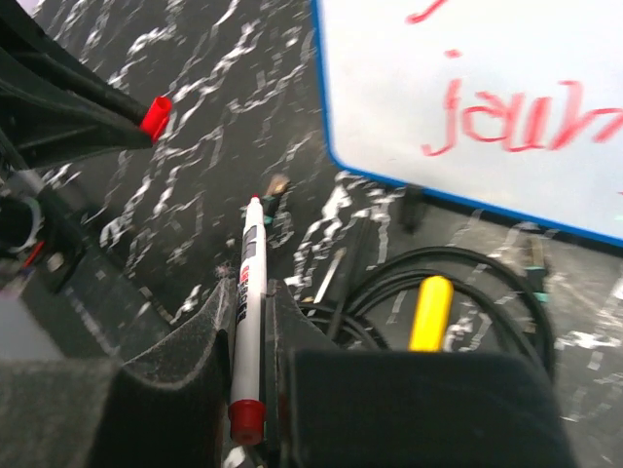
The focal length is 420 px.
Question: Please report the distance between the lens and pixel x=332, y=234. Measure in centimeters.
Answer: The estimated depth of pixel x=332, y=234 from the camera is 35.0 cm.

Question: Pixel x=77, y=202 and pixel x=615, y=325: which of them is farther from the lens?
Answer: Of pixel x=77, y=202 and pixel x=615, y=325, the more distant from the viewpoint is pixel x=77, y=202.

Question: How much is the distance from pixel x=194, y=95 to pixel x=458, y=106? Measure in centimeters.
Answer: The distance from pixel x=194, y=95 to pixel x=458, y=106 is 28.8 cm.

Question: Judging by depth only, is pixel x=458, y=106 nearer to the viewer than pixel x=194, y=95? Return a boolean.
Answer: True

